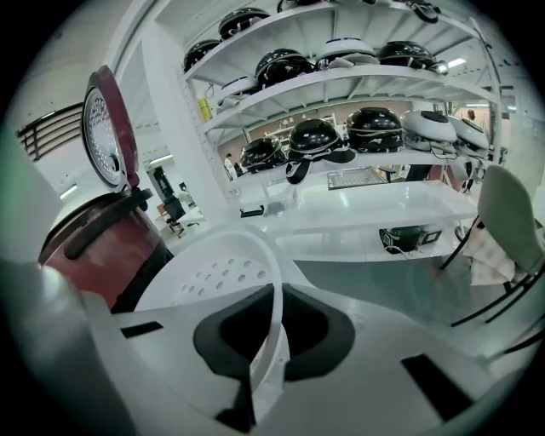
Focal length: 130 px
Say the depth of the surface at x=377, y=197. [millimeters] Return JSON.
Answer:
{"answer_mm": 890}
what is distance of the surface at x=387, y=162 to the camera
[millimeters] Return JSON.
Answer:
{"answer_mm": 498}
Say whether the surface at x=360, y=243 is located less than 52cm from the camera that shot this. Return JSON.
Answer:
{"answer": false}
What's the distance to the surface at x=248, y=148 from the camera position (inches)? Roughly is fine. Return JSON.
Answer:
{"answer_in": 34}
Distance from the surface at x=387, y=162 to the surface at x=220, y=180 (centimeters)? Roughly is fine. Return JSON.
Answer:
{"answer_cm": 104}
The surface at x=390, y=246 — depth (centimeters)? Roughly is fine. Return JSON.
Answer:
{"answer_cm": 90}
